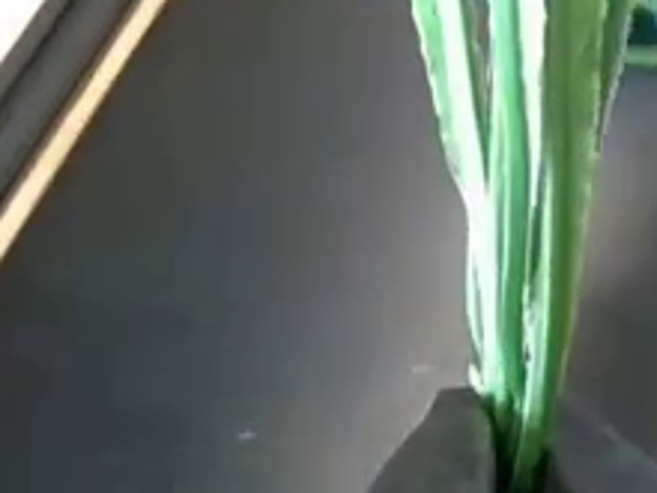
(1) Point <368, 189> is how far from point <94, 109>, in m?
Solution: 0.092 m
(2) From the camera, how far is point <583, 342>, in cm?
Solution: 31.8 cm
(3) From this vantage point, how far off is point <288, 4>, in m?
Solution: 0.344 m
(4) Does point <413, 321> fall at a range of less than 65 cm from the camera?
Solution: Yep
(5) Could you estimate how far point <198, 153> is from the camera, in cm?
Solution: 32.0 cm
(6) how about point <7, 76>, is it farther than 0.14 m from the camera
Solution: Yep
